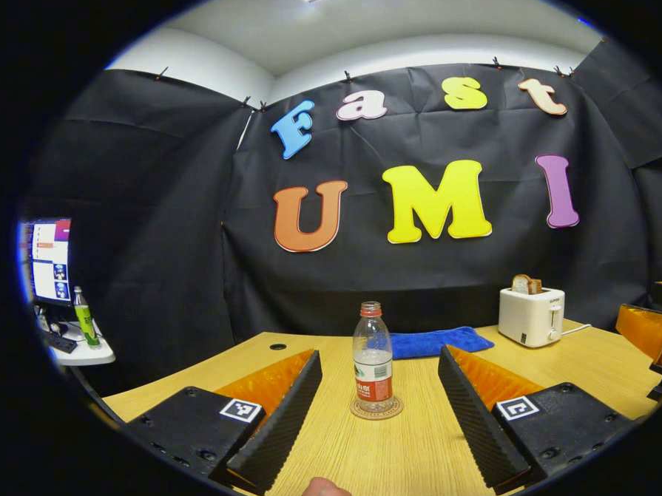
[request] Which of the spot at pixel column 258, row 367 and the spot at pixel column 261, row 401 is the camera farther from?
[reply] spot at pixel column 258, row 367
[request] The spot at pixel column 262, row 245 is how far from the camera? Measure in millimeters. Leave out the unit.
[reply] 888
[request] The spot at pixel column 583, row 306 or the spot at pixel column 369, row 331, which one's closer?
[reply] spot at pixel column 369, row 331
